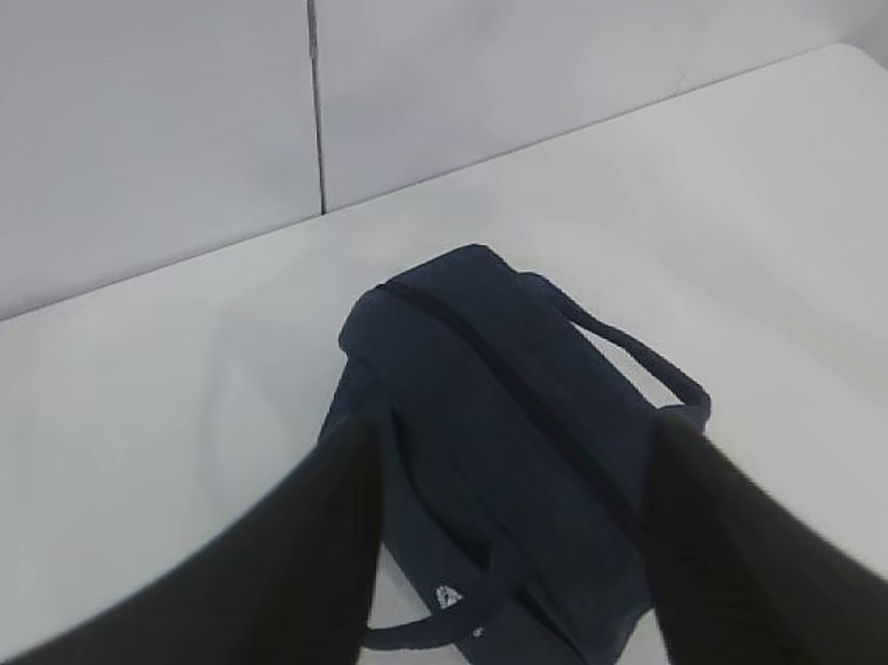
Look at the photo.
- Whether the zipper is to the gripper's right.
- yes
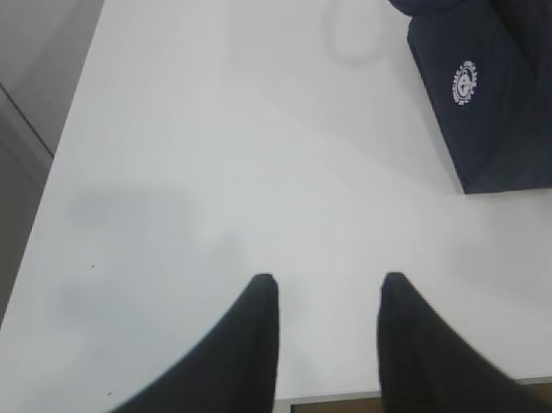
- Whether the white round logo is to the gripper's right.
- yes
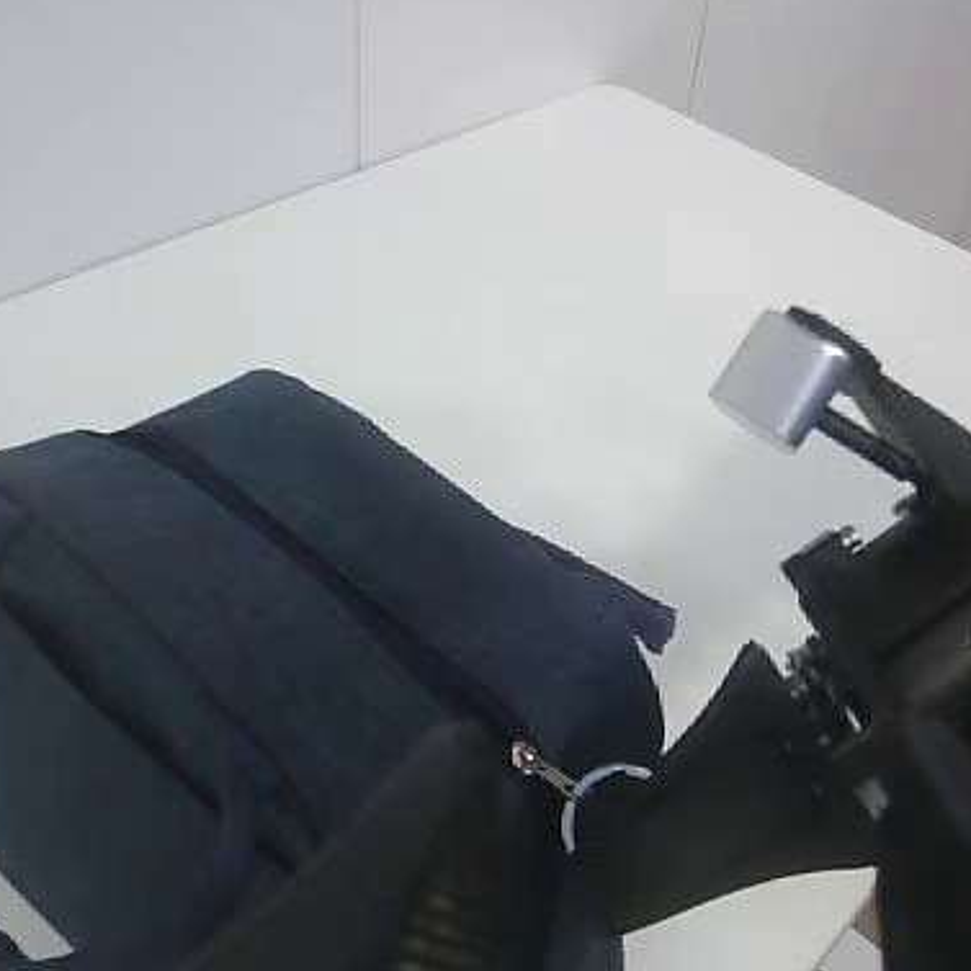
- Whether the zipper slider is to the gripper's right.
- no
